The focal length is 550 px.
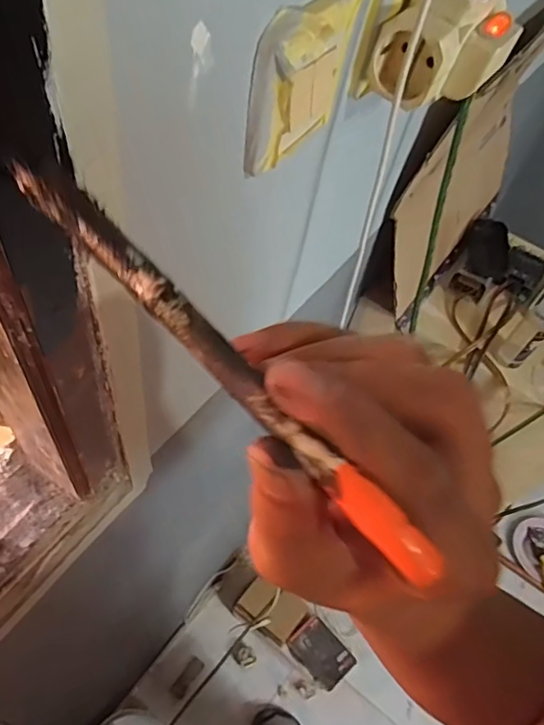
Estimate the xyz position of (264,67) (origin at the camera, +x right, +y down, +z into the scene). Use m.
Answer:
(-0.005, -0.143, 0.277)

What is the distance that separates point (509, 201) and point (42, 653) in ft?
6.127

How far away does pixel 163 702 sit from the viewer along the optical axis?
127.3cm

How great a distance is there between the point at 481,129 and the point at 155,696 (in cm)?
135.7

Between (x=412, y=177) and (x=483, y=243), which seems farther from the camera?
(x=483, y=243)

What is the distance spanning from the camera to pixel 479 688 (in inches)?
12.85

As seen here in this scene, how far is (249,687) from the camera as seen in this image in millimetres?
1351

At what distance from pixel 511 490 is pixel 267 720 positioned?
33.51 inches

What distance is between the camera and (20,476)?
44.2cm

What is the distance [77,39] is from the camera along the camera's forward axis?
185 millimetres

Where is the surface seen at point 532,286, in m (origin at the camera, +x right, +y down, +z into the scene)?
(0.381, -0.109, 0.857)

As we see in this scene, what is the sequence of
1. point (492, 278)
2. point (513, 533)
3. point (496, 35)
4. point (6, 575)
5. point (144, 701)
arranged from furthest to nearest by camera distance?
point (513, 533) > point (144, 701) > point (492, 278) > point (6, 575) > point (496, 35)

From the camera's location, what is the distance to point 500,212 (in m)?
1.880

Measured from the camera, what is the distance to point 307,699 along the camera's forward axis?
4.468 ft

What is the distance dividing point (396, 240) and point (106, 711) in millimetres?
1237

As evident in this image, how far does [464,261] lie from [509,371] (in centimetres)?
19.1

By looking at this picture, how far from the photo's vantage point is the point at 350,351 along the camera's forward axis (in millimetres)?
171

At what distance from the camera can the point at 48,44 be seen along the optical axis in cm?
17.9

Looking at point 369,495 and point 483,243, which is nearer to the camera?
point 369,495

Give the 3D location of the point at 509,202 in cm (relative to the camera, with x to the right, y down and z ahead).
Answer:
(75.2, -50.6, 187.0)

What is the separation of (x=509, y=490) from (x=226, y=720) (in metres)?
0.919

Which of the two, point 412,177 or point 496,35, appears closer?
point 496,35

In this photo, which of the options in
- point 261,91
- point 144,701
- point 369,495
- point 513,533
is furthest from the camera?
point 513,533
